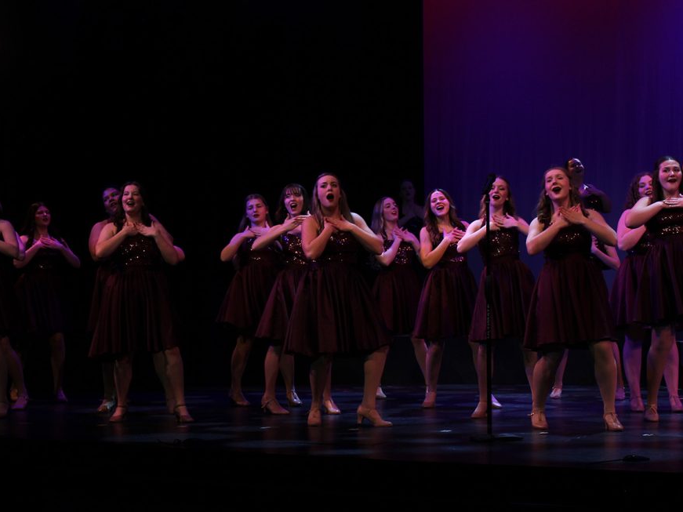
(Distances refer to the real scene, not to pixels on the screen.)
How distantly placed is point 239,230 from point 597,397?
10.2ft

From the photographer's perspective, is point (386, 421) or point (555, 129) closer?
point (386, 421)

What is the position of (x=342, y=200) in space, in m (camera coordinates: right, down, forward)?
(0.00, -0.33, 5.41)

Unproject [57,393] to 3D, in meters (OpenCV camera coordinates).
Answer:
(-2.40, 1.16, 7.86)

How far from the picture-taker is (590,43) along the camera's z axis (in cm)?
1010

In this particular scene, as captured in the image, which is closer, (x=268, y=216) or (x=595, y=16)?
(x=268, y=216)

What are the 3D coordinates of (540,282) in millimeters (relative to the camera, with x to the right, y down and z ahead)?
(1087, 146, 5035)

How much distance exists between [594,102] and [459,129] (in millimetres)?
1524

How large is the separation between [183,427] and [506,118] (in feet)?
20.5

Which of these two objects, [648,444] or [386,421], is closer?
[648,444]

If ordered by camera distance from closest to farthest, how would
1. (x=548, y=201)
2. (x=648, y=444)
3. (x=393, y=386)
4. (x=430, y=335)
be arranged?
1. (x=648, y=444)
2. (x=548, y=201)
3. (x=430, y=335)
4. (x=393, y=386)

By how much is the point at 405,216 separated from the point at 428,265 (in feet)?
8.73

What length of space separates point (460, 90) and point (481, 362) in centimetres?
519

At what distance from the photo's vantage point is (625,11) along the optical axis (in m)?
9.99

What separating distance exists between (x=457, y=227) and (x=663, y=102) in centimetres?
433

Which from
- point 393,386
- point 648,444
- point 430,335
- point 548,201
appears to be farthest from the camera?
point 393,386

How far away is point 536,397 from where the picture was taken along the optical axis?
520 centimetres

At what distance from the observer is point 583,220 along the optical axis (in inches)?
192

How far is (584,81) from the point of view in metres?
10.2

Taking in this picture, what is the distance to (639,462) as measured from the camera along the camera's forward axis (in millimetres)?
3731

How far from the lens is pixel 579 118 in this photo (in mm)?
10165

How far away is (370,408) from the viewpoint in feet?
17.6

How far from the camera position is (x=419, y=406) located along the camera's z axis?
678 centimetres
